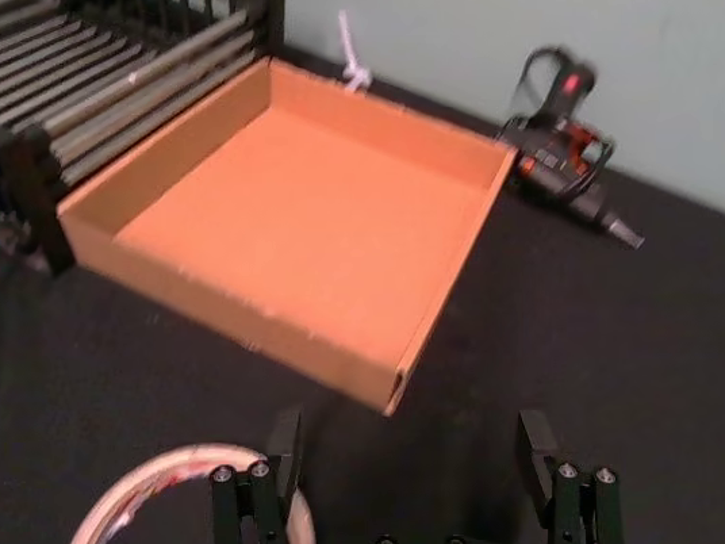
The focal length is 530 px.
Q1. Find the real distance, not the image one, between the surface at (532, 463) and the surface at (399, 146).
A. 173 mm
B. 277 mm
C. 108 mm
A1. B

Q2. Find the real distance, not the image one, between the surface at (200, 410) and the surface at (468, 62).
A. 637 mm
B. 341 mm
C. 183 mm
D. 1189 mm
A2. B

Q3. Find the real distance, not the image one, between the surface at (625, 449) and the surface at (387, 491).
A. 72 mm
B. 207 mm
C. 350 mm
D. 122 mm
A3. D

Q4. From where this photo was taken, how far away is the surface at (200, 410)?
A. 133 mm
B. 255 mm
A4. B

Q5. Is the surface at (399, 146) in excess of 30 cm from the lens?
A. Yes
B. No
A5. A

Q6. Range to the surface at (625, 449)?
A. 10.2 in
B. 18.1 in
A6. A

